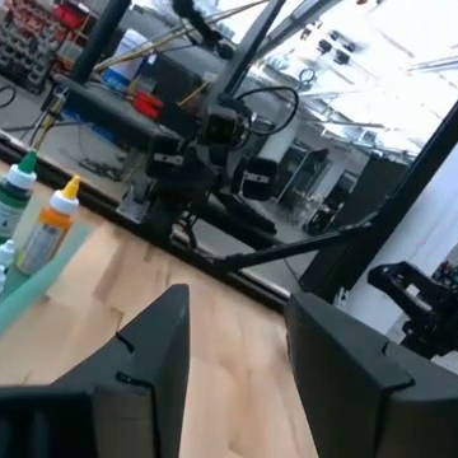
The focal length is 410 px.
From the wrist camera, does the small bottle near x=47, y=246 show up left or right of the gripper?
left
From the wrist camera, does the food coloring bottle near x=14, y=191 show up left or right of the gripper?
left
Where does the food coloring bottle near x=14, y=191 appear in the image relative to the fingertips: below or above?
above
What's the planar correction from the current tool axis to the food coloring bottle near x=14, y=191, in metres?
0.17m left; 0.03m down
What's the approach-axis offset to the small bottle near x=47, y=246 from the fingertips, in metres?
0.24m
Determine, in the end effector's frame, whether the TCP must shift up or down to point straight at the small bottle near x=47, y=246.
down
